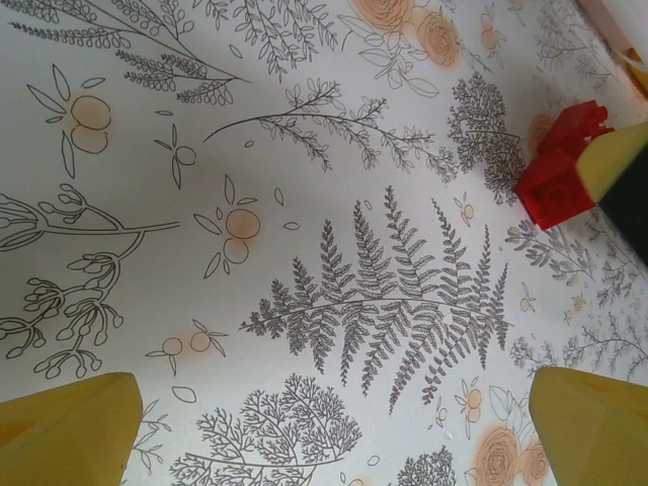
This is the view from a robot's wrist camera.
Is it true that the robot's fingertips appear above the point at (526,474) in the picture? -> Yep.
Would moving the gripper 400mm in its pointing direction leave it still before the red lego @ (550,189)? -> Nope.
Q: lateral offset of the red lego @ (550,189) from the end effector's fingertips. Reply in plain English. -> Maybe 124mm right.
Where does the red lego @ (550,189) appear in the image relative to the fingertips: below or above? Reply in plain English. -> In the image, the red lego @ (550,189) is above the fingertips.
